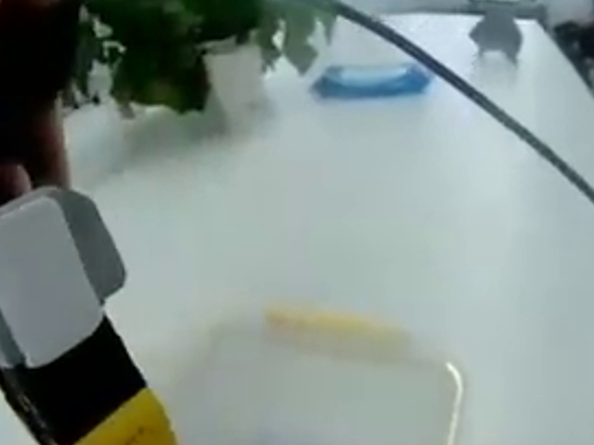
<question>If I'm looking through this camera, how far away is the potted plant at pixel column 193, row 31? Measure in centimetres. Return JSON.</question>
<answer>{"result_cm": 55.6}</answer>
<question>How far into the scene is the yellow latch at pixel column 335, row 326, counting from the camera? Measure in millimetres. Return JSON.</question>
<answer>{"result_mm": 277}</answer>
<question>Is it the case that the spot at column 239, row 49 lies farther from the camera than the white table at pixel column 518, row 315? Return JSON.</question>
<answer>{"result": true}</answer>
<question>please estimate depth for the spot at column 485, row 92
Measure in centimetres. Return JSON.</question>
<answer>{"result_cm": 65.2}</answer>
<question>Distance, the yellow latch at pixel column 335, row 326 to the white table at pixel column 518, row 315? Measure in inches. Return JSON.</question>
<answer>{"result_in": 4.5}</answer>
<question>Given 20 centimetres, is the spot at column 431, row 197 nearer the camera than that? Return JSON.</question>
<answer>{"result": false}</answer>
